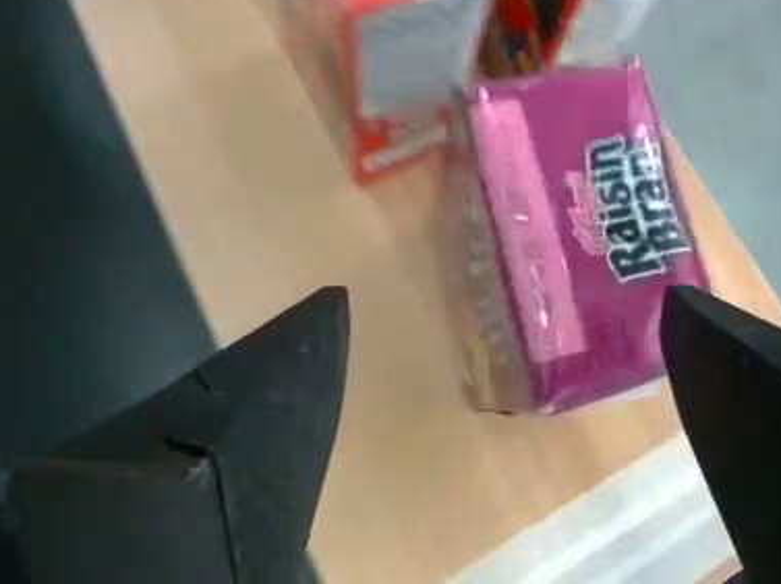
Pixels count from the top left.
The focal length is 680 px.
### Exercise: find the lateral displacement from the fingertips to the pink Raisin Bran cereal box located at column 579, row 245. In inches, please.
0.5 in to the right

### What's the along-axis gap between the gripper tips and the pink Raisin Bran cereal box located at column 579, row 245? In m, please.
About 0.033 m

